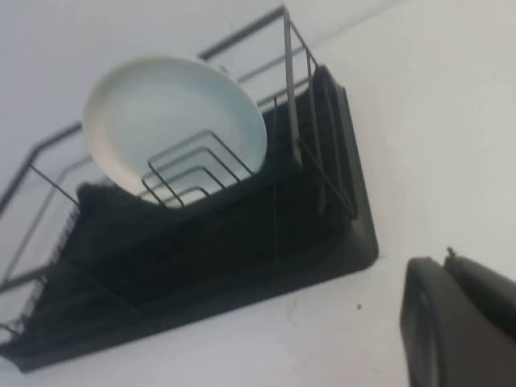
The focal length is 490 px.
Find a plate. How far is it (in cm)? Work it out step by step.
Position in the image: (171, 116)
Edges: (95, 160), (247, 94)
Size in pixels = sqrt((247 - 95)^2 + (160 - 94)^2) = 166 px
Actual size: about 17.4 cm
Distance = focal length * actual size / size in pixels = 490 * 17.4 / 166 = 51.4 cm
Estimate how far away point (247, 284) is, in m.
0.420
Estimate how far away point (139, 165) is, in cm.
52.4
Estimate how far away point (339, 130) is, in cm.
50.1
